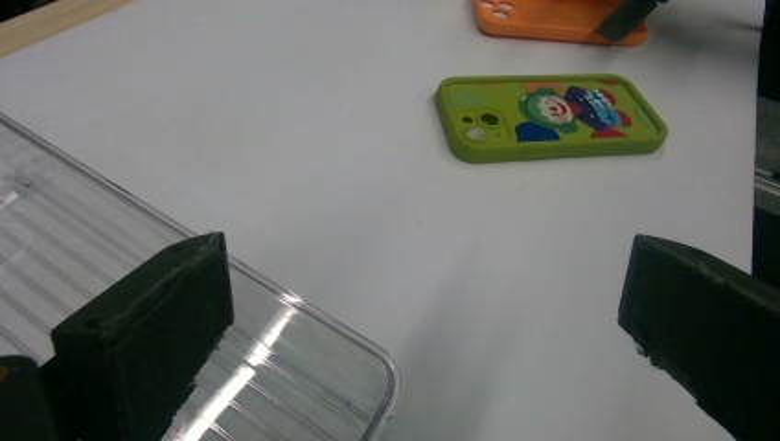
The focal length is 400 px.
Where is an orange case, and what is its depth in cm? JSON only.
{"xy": [562, 21], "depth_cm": 36.7}
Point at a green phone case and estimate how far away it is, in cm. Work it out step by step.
Location: (516, 118)
Edge pixels: (443, 121), (656, 113)
Size in the image = sqrt((656 - 443)**2 + (121 - 113)**2) = 213 px
Actual size ~ 15.1 cm
Distance = focal length * actual size / size in the image = 400 * 15.1 / 213 = 28.4 cm
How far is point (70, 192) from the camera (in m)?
0.22
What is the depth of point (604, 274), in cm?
21.0
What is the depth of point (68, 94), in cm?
26.7
